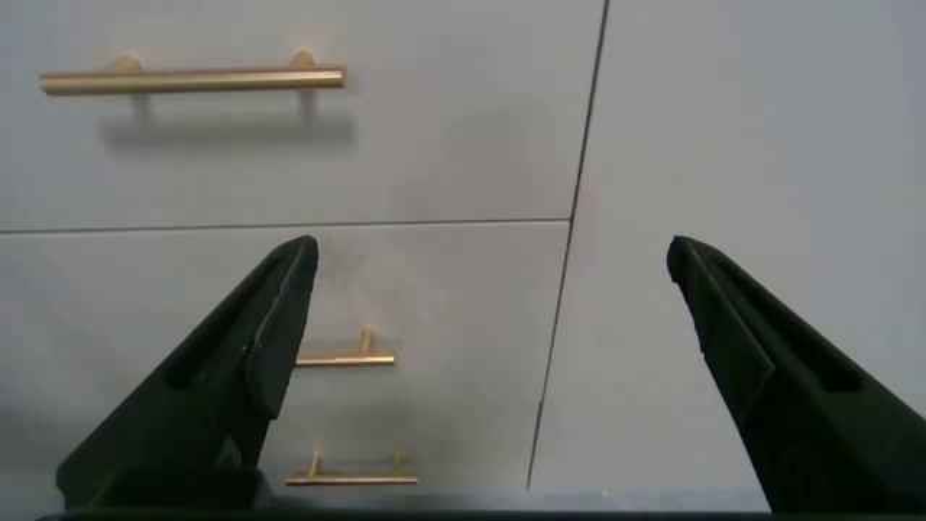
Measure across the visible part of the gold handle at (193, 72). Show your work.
Real span ~ 14.7 cm
Edges: (41, 77), (344, 69)
Span in the image = sqrt((344 - 41)**2 + (77 - 69)**2) = 303 px
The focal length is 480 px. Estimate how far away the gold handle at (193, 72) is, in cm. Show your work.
Depth = focal length * real span / span in the image = 480 * 14.7 / 303 = 23.3 cm
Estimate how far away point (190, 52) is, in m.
0.26
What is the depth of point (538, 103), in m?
0.28
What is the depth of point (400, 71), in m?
0.27
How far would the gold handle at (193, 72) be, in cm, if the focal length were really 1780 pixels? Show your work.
Depth = focal length * real span / span in the image = 1780 * 14.7 / 303 = 86.4 cm
